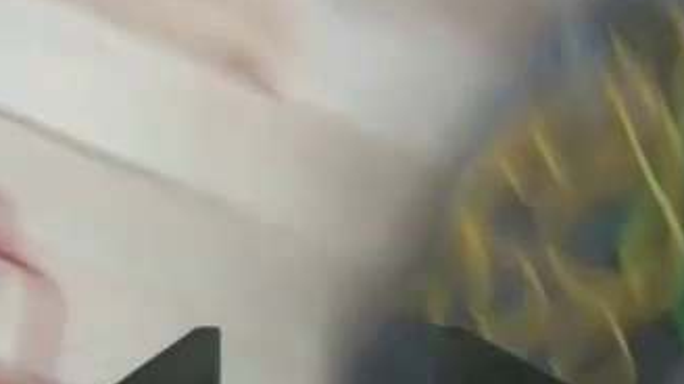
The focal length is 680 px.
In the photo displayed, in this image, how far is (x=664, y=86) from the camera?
0.255 metres

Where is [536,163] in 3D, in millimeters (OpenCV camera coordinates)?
(70, -10, 256)

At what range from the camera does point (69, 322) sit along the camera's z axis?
10.03 inches

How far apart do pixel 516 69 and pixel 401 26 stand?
0.044 metres

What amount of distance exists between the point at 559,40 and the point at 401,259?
9.5cm

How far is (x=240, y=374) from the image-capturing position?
26.3 cm

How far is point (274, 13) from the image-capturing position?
0.795 ft

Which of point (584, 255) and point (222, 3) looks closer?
point (222, 3)

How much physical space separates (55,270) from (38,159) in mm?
43

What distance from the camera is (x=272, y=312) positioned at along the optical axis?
260 mm

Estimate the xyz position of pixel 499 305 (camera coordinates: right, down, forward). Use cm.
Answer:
(5.9, 4.4, 26.4)

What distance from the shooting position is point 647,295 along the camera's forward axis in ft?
0.873

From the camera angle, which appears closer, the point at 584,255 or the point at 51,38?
the point at 51,38

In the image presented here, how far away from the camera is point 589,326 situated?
26.7cm

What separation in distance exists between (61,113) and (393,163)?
12.4cm

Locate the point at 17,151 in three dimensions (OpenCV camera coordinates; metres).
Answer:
(-0.122, -0.015, 0.243)

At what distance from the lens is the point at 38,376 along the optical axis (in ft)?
0.844

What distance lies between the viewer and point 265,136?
0.249m

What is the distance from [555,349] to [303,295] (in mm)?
100

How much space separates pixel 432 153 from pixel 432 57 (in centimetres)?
3.4
